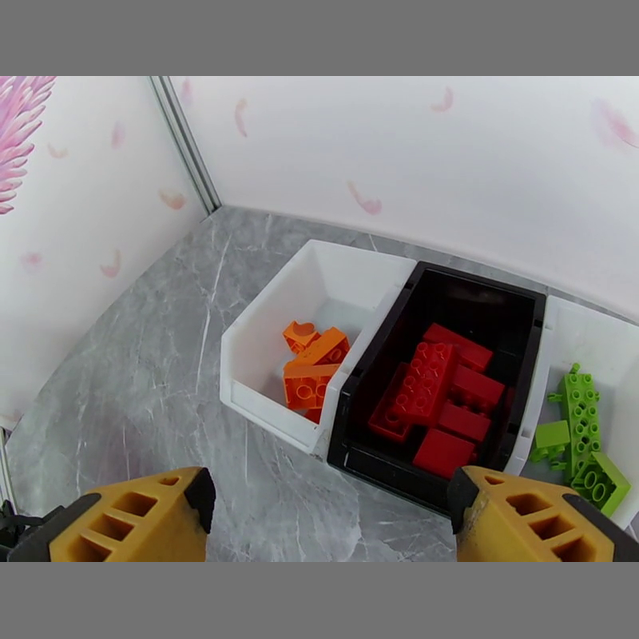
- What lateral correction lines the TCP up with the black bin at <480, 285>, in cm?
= right by 12.4
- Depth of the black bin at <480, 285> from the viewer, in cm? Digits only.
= 25.5
